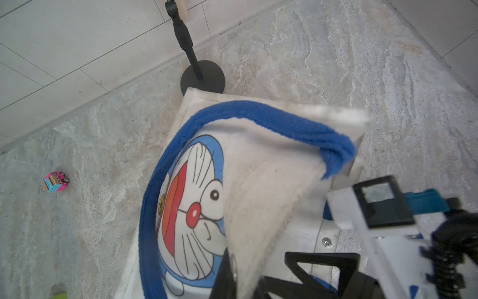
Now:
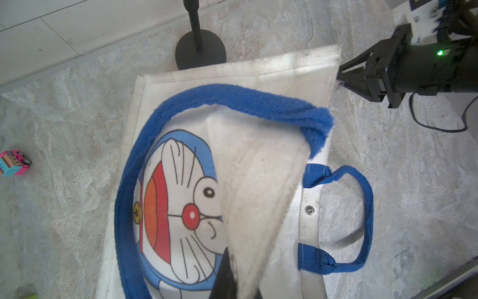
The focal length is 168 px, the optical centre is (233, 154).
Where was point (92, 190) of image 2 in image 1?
[111, 204]
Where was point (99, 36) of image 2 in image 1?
[122, 75]
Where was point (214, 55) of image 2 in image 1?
[213, 81]
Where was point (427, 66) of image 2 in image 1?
moved
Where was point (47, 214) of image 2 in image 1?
[77, 224]
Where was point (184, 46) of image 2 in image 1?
[187, 77]
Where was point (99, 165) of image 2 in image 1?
[118, 182]
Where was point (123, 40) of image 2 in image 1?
[140, 77]
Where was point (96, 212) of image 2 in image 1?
[113, 223]
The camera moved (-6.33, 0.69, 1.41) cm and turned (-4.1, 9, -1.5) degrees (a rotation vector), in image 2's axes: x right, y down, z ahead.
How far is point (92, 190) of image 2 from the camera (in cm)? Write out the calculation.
In image 1: (111, 204)
Lens distortion: small
With the camera's turn undone = (111, 204) rotated by (4.1, -9, 1.5) degrees = (67, 193)
Shift in x = 67 - 92 = -25 px
Pixels from centre = 67 - 233 = -166 px
Depth = (focal length × move right - pixels from centre × move ahead) / shift = (168 × (-6.33) - (-166) × 1.41) / (-25) = (-1063.44 - (-234.06)) / (-25) = -829.38 / (-25) = 33.2 cm
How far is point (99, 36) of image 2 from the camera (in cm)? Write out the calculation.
In image 1: (122, 75)
Lens distortion: small, but non-square pixels can throw off triangulation
Depth ≈ 36.8 cm
